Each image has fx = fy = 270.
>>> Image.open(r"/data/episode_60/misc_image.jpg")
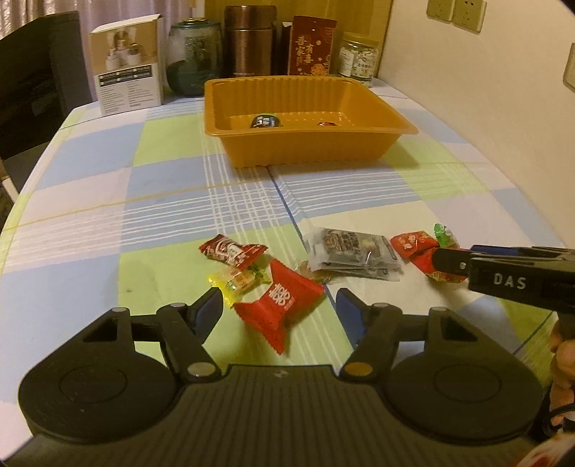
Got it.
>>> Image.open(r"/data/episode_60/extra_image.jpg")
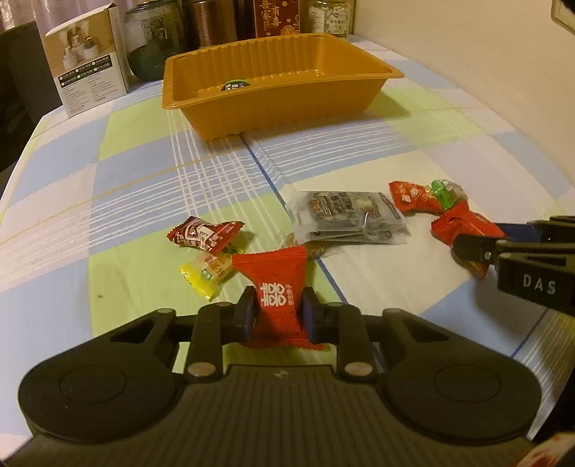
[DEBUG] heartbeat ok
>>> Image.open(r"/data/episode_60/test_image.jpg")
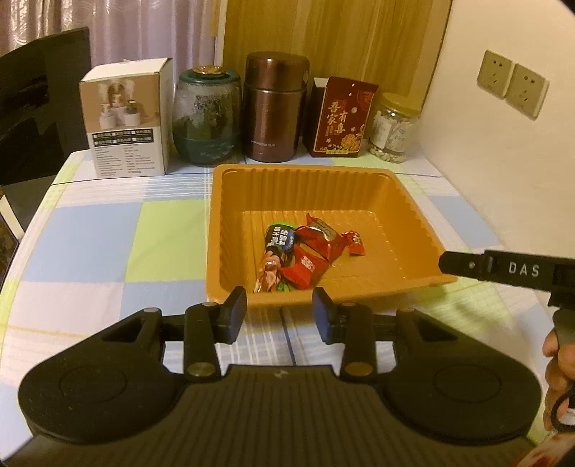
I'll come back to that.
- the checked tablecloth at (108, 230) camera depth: 12.5 in
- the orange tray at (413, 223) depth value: 12.9 in
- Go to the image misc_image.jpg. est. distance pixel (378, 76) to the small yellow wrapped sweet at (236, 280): 30.5 in
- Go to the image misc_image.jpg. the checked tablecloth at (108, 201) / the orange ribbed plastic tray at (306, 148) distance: 9.6 in
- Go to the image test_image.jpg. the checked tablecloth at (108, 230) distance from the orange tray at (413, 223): 16.4 in
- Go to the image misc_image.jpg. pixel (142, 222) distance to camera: 9.9 in
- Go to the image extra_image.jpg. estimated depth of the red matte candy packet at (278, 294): 5.5 in
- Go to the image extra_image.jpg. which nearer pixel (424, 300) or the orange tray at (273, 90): Pixel (424, 300)
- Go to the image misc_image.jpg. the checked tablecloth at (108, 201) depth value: 10.5 in
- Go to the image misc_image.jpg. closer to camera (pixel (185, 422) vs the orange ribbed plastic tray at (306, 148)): Pixel (185, 422)
